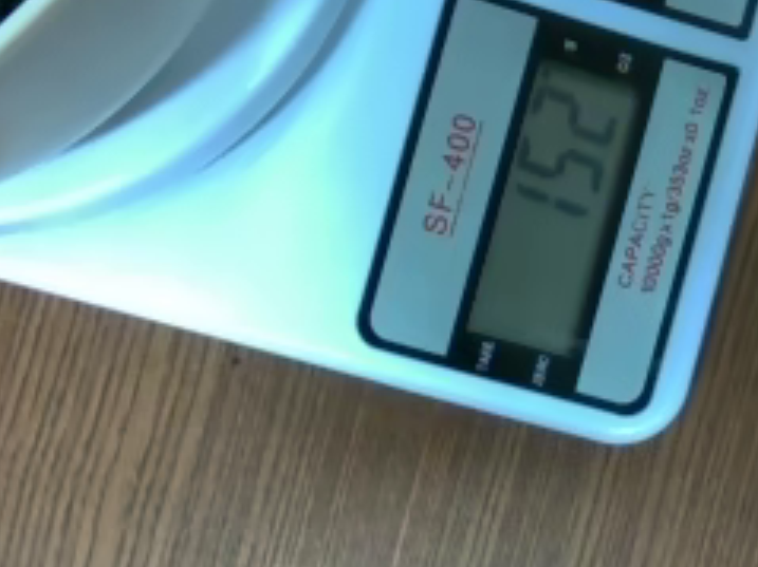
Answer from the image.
What is the true length of the display, not its size in pixels? No need to be exact.
Roughly 2 inches.

How far is it from the display at pixel (x=559, y=194) over to the scale at pixel (x=410, y=188)? No need to be exact.
Roughly 1 inch.

Which one is less deep in the scene, the round white bowl or the display?
The round white bowl.

Is the display small enough across to fit a 0.3 inches opening? Reply YES or NO.
NO.

